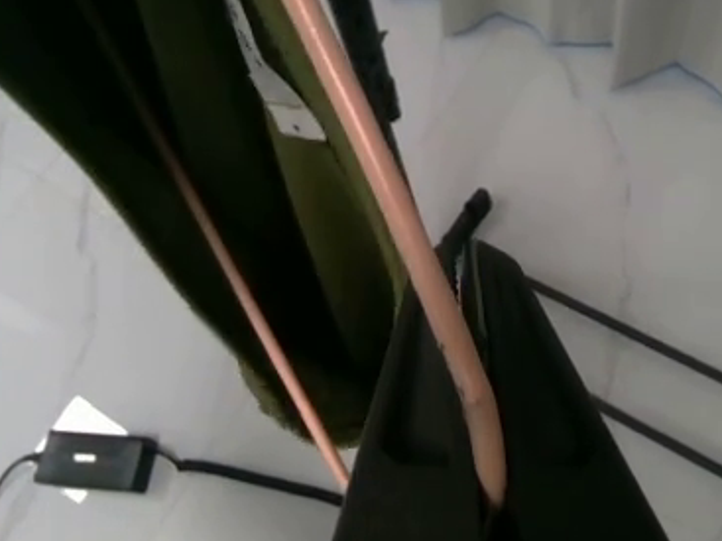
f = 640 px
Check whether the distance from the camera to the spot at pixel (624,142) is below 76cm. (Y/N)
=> N
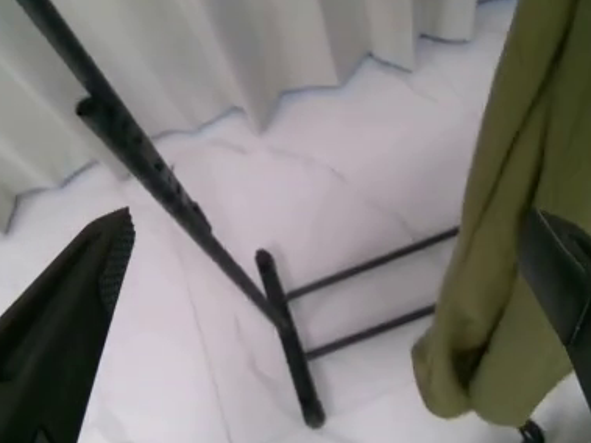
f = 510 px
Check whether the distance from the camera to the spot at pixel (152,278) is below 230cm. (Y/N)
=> Y
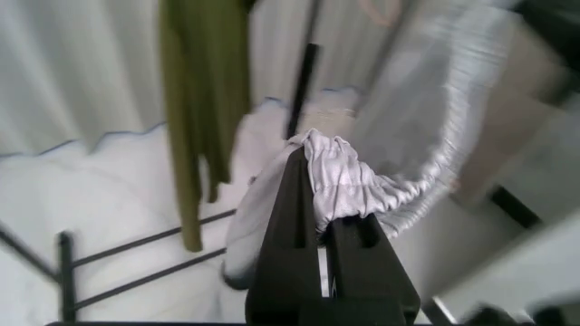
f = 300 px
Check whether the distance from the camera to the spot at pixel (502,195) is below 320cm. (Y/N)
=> Y
